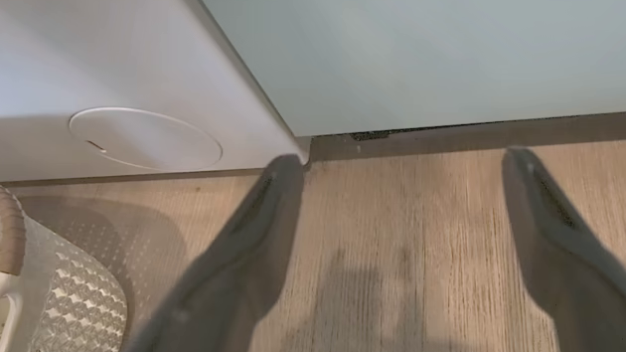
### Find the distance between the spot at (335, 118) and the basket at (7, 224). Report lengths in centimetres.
20.9 cm.

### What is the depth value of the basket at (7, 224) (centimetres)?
33.3 cm.

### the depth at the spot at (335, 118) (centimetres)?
34.4 cm.

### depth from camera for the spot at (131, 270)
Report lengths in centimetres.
47.3 cm.

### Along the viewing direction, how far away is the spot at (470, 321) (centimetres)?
36.2 cm.

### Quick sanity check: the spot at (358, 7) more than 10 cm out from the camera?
Yes.

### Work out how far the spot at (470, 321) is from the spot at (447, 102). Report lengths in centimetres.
16.6 cm.

